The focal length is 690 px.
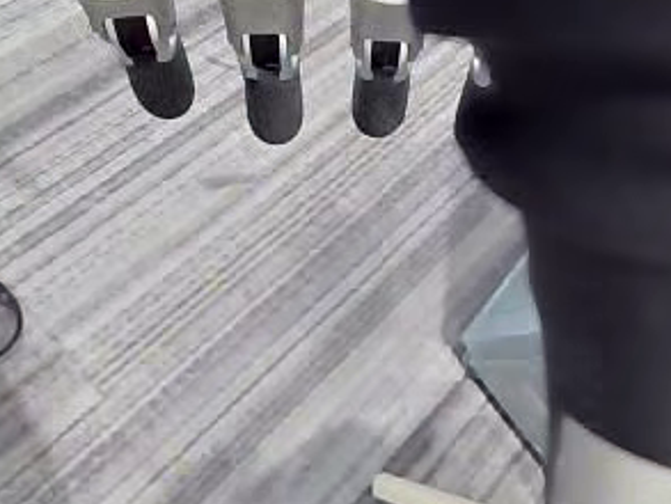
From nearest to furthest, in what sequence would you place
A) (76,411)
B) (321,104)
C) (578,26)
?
1. (578,26)
2. (76,411)
3. (321,104)

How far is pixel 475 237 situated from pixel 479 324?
0.110 m

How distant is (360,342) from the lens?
0.637m

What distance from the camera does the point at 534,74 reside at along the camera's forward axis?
0.055m

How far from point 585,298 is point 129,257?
521 millimetres

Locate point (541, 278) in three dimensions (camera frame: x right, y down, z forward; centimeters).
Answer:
(2.0, 0.3, 6.7)

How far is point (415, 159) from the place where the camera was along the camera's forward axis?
2.291 ft

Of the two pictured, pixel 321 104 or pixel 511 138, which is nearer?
pixel 511 138

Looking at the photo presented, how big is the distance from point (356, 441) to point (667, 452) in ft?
1.891

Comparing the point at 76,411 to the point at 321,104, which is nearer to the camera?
the point at 76,411

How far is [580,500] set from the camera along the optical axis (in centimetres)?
7.3

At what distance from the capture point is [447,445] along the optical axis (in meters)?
0.666

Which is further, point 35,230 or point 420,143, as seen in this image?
point 420,143

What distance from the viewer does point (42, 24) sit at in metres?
0.544

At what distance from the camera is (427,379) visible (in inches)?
26.26

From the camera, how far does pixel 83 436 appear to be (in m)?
0.515

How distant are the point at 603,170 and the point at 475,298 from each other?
668 mm

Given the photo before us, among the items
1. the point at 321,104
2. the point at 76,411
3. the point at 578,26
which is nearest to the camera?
the point at 578,26

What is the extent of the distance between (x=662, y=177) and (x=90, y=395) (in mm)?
527

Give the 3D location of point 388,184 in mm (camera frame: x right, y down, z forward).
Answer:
(53, -66, 678)

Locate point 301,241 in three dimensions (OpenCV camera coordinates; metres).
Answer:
(-0.030, -0.009, 0.623)

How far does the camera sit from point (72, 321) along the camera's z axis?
0.523 meters

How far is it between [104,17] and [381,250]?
53.3 centimetres
